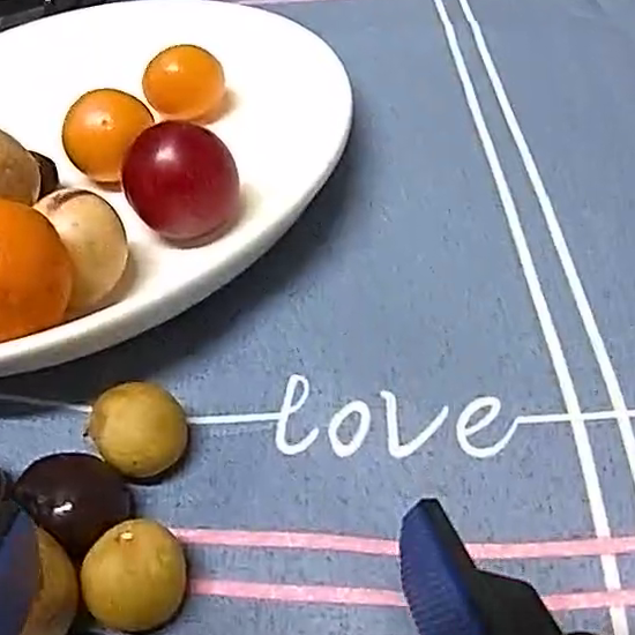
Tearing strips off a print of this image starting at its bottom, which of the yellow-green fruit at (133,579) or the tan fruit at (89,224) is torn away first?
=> the yellow-green fruit
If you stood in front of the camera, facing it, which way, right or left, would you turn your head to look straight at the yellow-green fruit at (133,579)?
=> right
